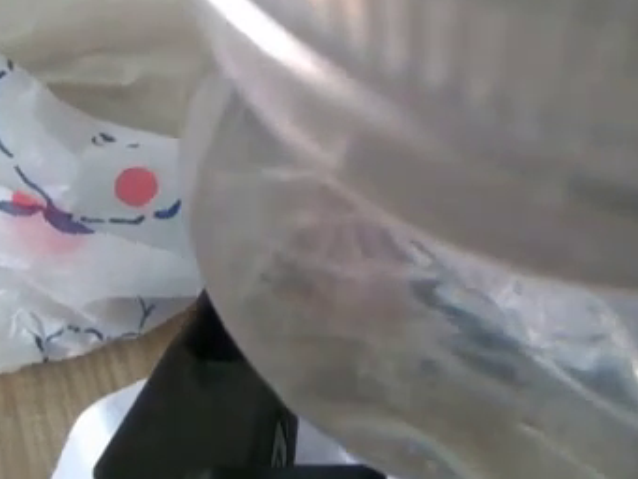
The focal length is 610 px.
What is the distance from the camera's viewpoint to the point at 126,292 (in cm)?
21.9

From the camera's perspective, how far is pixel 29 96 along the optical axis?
0.217 metres

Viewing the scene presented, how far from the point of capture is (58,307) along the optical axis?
8.52 inches

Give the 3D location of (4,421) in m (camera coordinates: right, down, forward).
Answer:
(-0.102, 0.060, 0.220)

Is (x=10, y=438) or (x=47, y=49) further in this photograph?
(x=47, y=49)

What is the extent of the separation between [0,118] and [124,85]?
145mm

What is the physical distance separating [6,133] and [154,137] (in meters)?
0.048

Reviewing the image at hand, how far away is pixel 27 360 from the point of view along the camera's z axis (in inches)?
8.80

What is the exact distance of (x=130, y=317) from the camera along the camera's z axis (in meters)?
0.231

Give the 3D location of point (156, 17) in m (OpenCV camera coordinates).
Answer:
(-0.095, -0.131, 0.370)

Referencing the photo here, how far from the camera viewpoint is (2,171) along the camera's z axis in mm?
205

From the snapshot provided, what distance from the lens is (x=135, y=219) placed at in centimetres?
21.8

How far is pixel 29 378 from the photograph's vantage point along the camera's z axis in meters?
0.231

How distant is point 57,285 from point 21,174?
3.7cm

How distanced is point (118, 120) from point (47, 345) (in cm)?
14.3

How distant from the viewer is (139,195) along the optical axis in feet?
0.718

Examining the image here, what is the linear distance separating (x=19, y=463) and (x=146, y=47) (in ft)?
0.802

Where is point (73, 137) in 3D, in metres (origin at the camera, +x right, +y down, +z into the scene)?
(-0.081, -0.035, 0.217)
